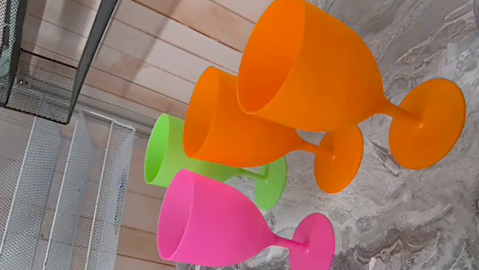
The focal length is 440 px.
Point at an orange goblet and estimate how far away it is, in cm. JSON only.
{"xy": [312, 85], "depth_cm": 29.4}
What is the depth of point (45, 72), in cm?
76.4
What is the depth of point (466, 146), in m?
0.343
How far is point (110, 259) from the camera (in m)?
0.746
